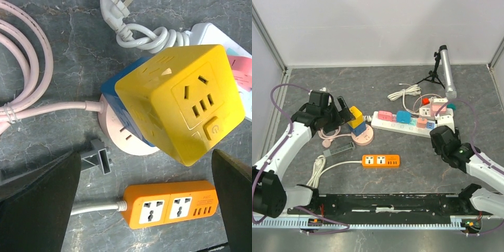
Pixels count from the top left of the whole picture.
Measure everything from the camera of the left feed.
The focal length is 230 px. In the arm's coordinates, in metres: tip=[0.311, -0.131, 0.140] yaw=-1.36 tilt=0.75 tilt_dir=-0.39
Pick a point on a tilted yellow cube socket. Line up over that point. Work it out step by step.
Tilted yellow cube socket: pixel (181, 100)
Spot straight below the gripper: (92, 114)
Gap right in the image: about 0.016 m
Gap up in the image: about 0.037 m
Image right, in the arm's axes = (cos(yaw), sin(yaw)) = (cos(-1.36), sin(-1.36)) = (0.209, -0.978)
Image up, in the arm's axes = (-sin(yaw), cos(yaw)) = (0.978, 0.209)
Move = gap right * image right + gap up * image up = 0.016 * (0.209, -0.978) + 0.037 * (0.978, 0.209) = (0.040, -0.008) m
New position = tip + move = (0.311, -0.131) + (0.040, -0.008) = (0.351, -0.139) m
Length of the move = sqrt(0.040^2 + (-0.008)^2) = 0.041 m
Lined up before moving (within 0.02 m)? 0.041 >= 0.02, so no
